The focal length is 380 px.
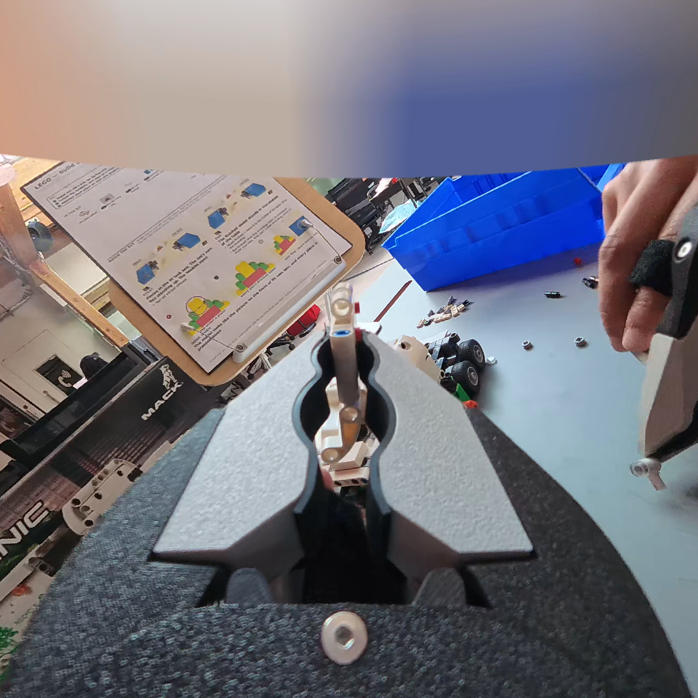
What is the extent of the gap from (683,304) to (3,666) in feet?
1.766

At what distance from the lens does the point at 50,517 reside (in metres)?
0.339

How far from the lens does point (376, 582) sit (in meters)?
0.196

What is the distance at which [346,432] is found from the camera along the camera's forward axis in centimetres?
13.8

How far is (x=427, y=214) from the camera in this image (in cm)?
65.1

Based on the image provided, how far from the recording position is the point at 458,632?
0.156 ft

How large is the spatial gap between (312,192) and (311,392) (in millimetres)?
578

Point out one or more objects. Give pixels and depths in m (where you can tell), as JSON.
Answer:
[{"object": "pin", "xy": [648, 470], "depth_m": 0.180}, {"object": "wooden board", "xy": [175, 363]}, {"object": "blue bin", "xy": [499, 228], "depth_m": 0.457}, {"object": "table", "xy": [693, 573], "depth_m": 0.153}]

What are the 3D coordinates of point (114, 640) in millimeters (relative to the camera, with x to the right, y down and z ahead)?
(-33, 41, 50)

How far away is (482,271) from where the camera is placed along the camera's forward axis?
52.2 cm

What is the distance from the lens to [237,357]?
0.507 meters

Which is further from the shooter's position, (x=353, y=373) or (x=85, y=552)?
(x=353, y=373)

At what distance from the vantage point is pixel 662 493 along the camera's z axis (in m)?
0.184

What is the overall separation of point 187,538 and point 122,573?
10 mm

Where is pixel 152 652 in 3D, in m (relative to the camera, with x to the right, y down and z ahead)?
(-0.025, 0.039, 0.046)
